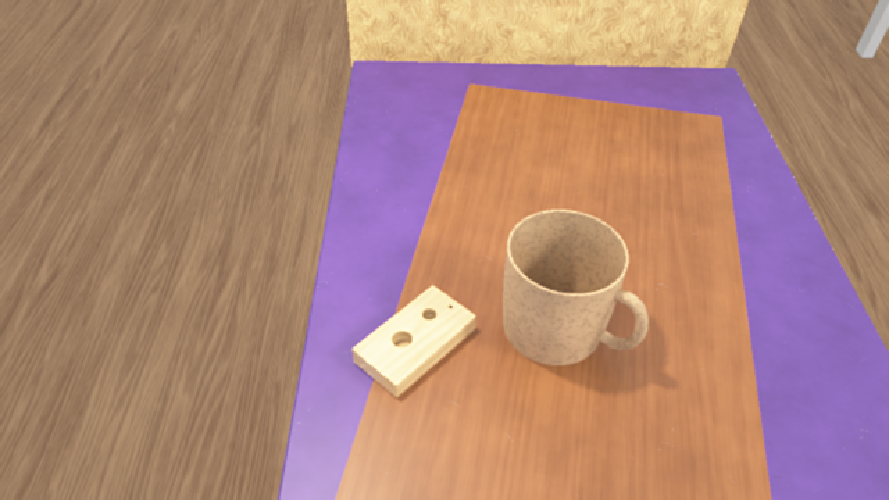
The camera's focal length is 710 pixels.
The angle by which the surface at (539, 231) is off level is 89 degrees.
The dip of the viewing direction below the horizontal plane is 45 degrees.
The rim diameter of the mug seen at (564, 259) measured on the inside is 0.09 metres.
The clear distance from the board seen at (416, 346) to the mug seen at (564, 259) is 0.02 metres.
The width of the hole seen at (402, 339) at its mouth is 0.02 metres.
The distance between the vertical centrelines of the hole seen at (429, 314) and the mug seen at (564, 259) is 0.11 metres.
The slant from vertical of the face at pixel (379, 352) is 90 degrees.
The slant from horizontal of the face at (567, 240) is 89 degrees.
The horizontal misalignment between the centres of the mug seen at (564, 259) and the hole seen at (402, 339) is 0.14 metres.
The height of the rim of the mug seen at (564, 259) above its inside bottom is 0.09 metres.
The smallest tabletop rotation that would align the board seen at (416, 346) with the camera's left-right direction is 48 degrees.
